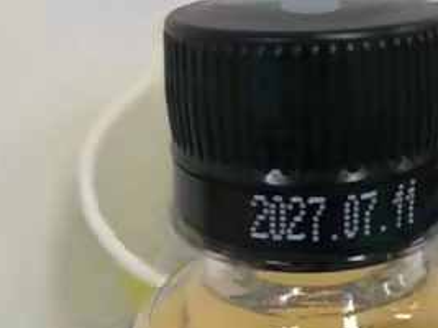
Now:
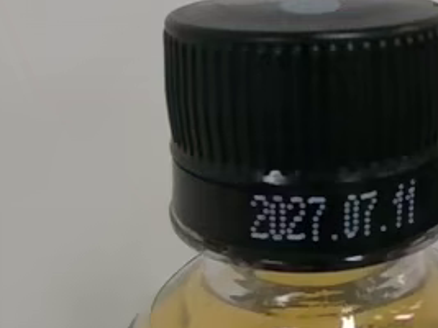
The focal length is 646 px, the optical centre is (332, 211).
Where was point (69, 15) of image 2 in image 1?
out of view
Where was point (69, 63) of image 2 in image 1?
out of view
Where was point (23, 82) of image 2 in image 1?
out of view
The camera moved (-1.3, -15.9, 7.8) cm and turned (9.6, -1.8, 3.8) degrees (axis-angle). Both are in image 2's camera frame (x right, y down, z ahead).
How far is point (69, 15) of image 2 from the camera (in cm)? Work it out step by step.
In image 1: out of view, so can't triangulate
Depth by eye ≈ 23.4 cm
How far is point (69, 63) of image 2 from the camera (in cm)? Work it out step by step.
In image 1: out of view, so can't triangulate
Depth by eye ≈ 23.7 cm
